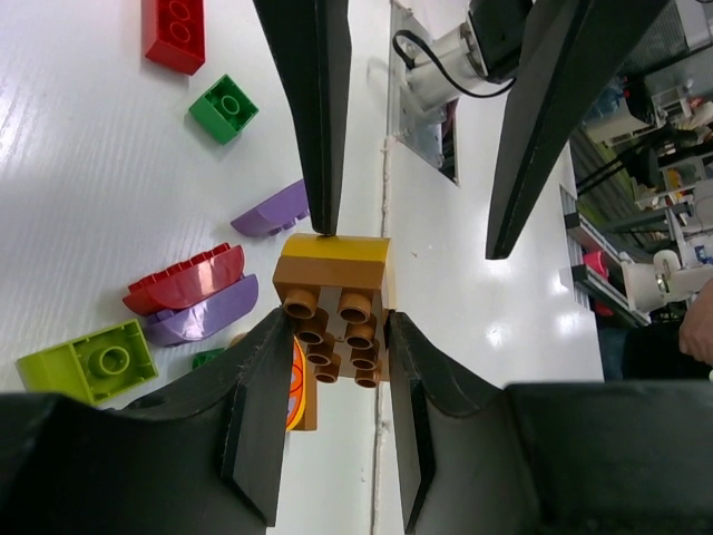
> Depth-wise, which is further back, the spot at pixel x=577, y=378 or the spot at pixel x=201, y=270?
the spot at pixel x=577, y=378
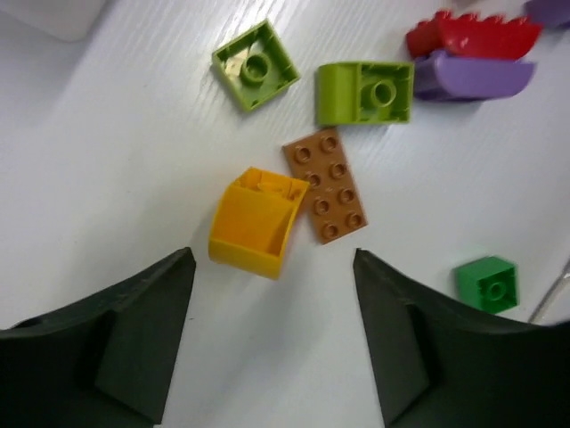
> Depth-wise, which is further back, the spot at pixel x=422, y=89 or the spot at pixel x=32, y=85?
the spot at pixel x=422, y=89
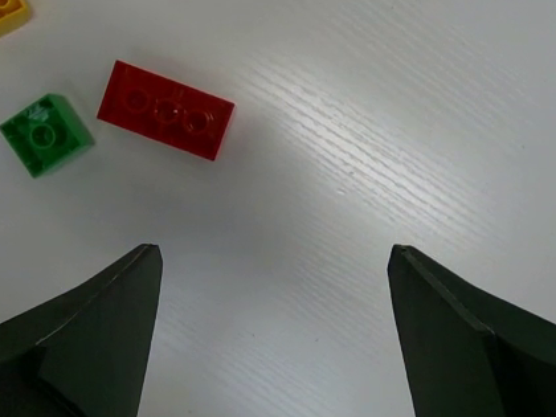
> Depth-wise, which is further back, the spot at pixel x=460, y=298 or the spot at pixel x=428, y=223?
the spot at pixel x=428, y=223
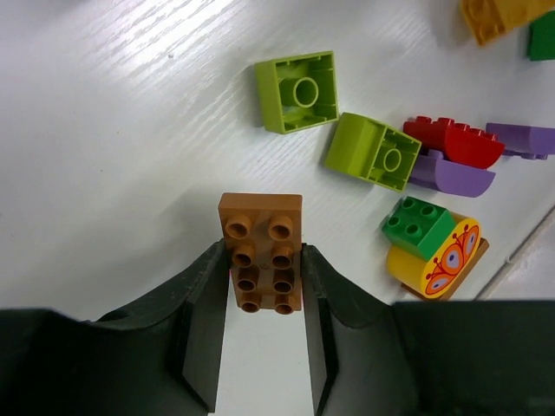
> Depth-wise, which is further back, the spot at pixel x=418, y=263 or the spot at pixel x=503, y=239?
the spot at pixel x=503, y=239
